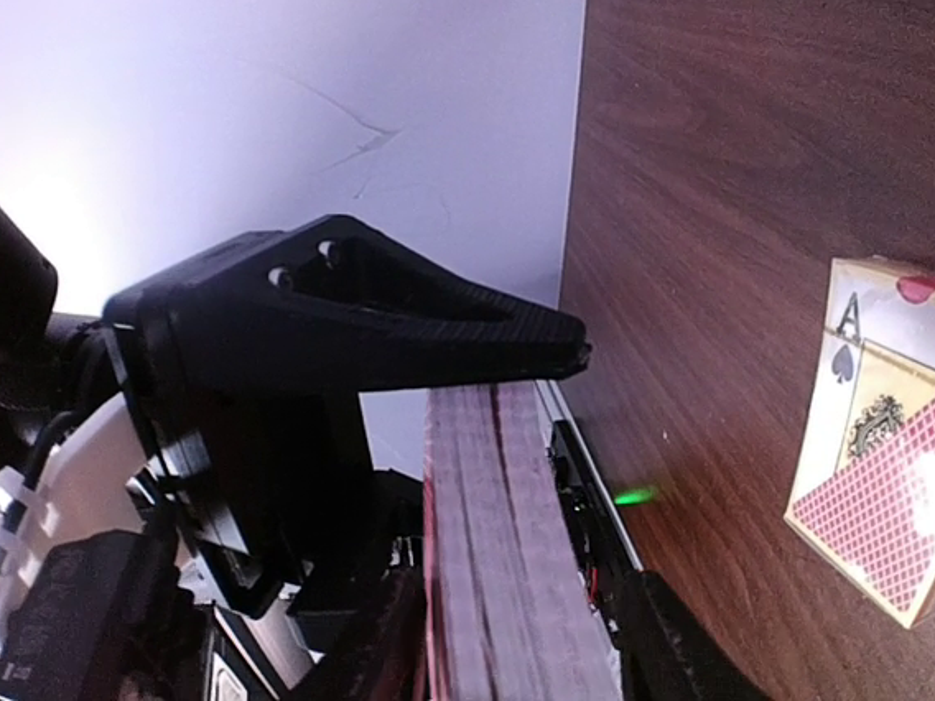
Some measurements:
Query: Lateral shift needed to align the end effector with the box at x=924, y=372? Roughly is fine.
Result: Right by 10 cm
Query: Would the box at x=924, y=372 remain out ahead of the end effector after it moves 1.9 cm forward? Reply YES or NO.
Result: YES
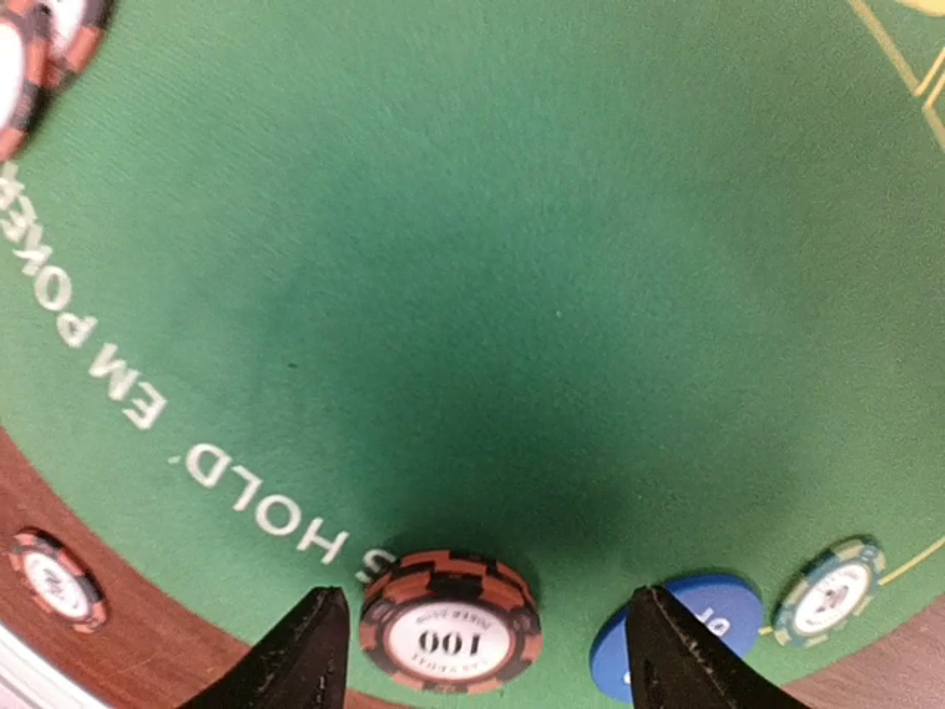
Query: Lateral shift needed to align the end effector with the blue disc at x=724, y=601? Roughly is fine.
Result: Right by 6 cm
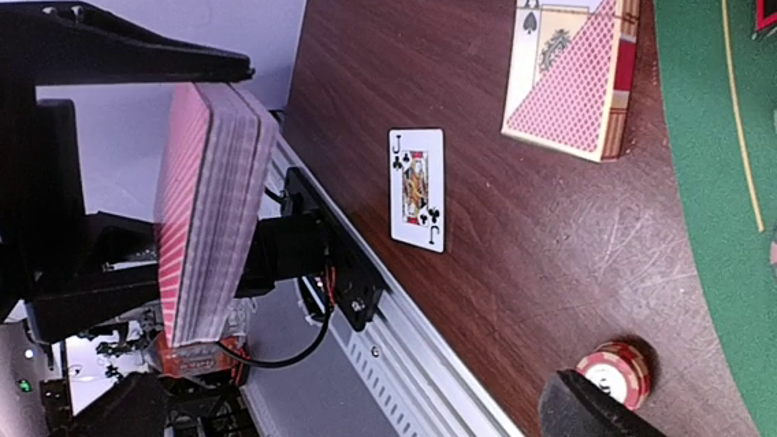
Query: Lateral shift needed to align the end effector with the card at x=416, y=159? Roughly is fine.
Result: Right by 5 cm
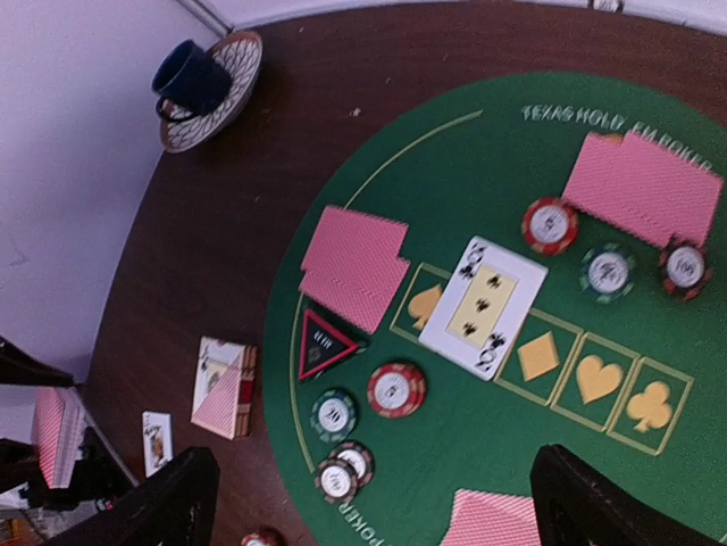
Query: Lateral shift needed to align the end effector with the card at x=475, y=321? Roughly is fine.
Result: Right by 7 cm
